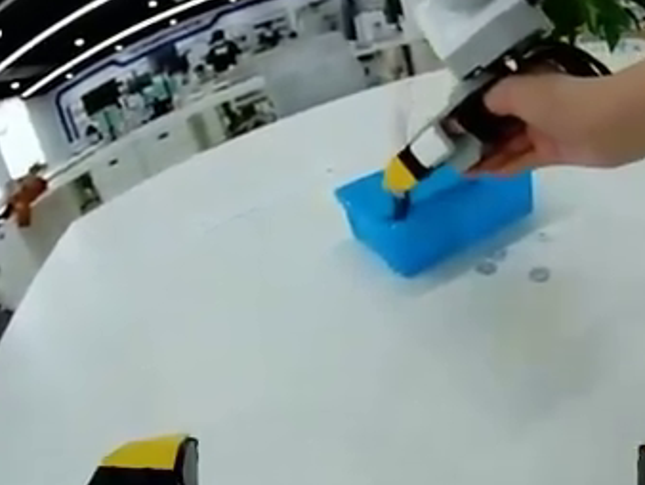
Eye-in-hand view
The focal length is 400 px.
> From this vantage point, how far off is the surface at (579, 191) (m)? Reply in plain English.
About 0.353 m from the camera.
> For this image, determine the depth of the surface at (104, 396). [m] Reply in plain English.
0.331 m or so.
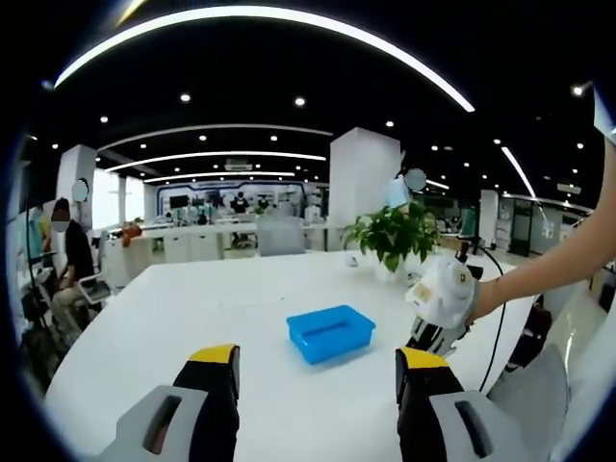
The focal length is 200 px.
> From this vantage point, how far off is the surface at (333, 189) (m)? Reply in plain English.
About 3.777 m from the camera.
> For this image, determine the depth of the surface at (194, 145). [m] Reply in plain English.
3.546 m or so.
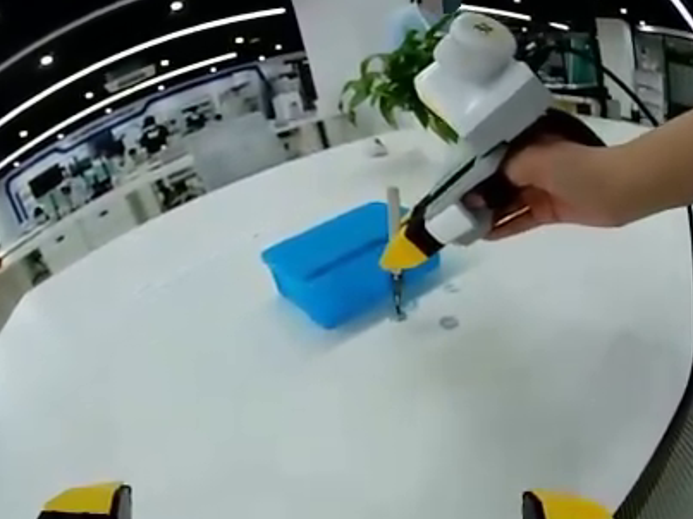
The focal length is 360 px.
> From this vantage point, how far off is the surface at (140, 263) (m)? Reply in plain English.
About 0.652 m from the camera.
> For this image, determine the depth of the surface at (582, 184). [m] Reply in plain English.
0.179 m or so.
